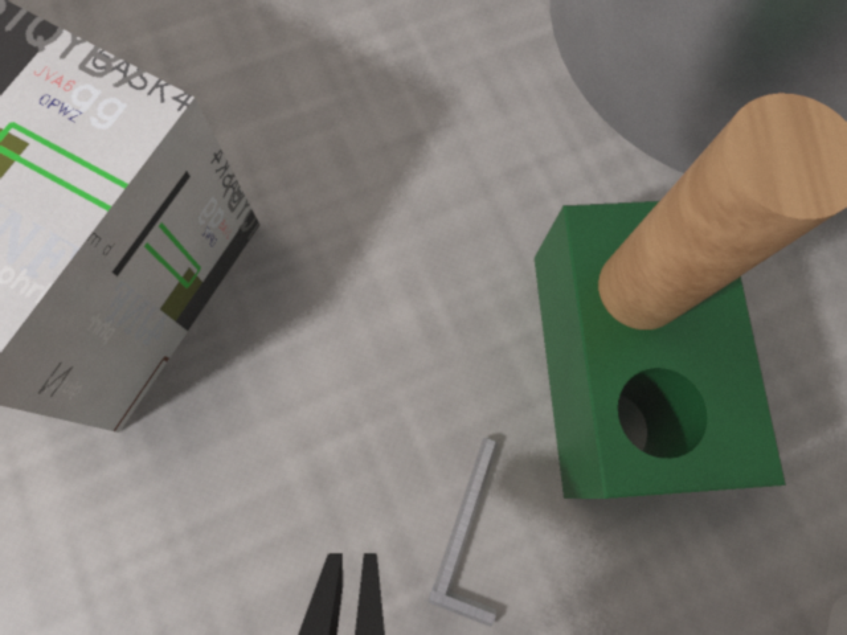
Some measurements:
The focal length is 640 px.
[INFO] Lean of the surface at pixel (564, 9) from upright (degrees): 6
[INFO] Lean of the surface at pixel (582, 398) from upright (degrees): 0
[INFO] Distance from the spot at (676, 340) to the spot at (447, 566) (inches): 2.9
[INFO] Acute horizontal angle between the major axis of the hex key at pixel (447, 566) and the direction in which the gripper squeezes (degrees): 70
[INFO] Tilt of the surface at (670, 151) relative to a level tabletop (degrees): 84
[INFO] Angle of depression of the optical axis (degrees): 74
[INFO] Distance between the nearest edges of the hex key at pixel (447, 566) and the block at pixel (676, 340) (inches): 0.6
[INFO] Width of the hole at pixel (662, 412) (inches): 0.7
